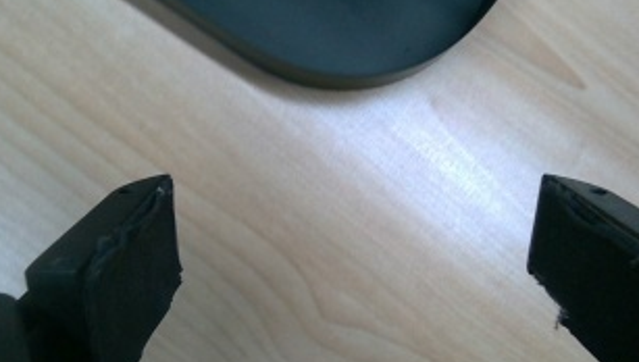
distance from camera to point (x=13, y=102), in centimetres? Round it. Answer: 20 cm, roughly.
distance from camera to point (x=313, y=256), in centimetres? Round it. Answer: 21 cm, roughly.
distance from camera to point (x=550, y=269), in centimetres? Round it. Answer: 9 cm, roughly.
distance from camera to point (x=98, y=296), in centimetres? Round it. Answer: 6 cm, roughly.
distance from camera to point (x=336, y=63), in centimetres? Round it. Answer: 21 cm, roughly.
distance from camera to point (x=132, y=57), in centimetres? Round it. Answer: 20 cm, roughly.
